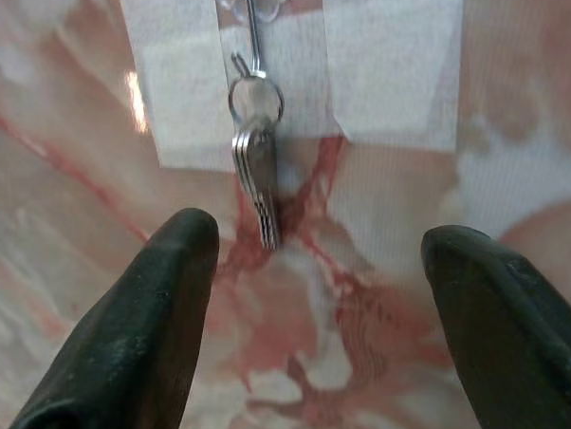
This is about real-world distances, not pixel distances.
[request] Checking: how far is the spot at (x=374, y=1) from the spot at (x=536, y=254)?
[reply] Roughly 3.3 inches in a straight line.
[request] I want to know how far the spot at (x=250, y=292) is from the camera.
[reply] Close to 6.2 inches.
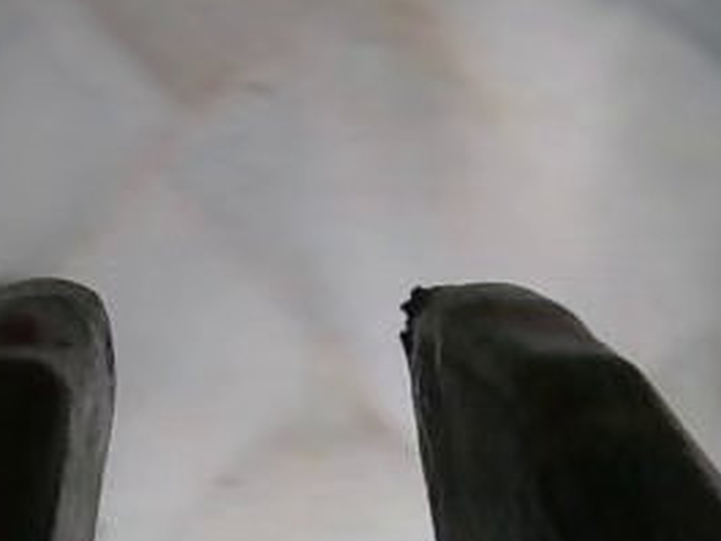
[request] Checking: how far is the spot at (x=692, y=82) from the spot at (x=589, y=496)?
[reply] Roughly 24.0 inches in a straight line.
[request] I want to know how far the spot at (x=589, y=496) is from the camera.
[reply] Close to 2.6 inches.
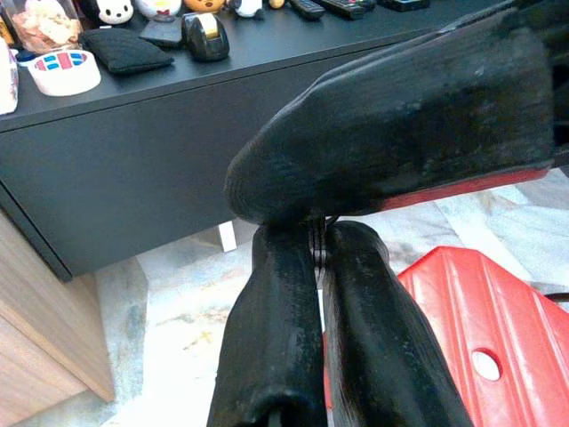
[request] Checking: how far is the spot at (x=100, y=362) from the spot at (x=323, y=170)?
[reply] Roughly 34.3 inches in a straight line.
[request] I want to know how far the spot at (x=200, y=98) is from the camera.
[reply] Close to 24.2 inches.
